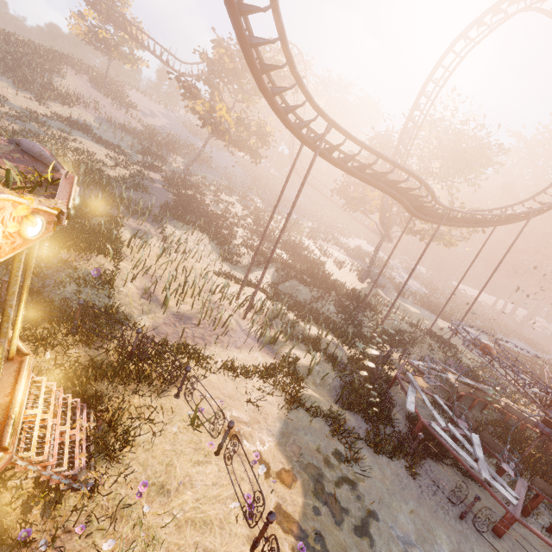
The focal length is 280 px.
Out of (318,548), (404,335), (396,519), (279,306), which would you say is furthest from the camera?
(404,335)

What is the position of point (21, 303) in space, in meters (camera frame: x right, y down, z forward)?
(-4.46, 0.48, 4.83)

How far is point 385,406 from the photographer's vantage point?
38.3ft

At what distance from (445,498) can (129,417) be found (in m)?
9.62

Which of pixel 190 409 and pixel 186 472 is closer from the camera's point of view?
pixel 186 472

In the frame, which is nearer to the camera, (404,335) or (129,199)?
(129,199)

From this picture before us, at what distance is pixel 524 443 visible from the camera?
13.5 metres

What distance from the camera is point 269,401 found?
923cm

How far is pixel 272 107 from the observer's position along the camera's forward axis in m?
11.1

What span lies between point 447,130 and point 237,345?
2851 cm

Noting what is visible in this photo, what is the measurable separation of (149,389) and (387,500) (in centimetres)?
721

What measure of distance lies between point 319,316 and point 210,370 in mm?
11564

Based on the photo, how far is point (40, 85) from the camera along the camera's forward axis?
1170 inches

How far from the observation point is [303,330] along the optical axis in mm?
15070

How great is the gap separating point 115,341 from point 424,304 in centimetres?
4173

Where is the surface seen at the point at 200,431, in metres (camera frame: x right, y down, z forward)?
(-1.87, 3.86, 6.85)

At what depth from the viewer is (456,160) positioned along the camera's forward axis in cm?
2595

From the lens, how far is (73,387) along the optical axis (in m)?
7.08

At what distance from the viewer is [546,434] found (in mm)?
11484

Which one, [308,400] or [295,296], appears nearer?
[308,400]

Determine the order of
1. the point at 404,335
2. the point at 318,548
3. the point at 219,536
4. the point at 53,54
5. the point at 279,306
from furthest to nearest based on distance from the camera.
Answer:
the point at 53,54 > the point at 404,335 > the point at 279,306 > the point at 318,548 > the point at 219,536

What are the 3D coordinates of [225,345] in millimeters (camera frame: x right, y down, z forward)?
(-2061, 2836, 11273)

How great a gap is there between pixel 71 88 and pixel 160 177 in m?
20.5
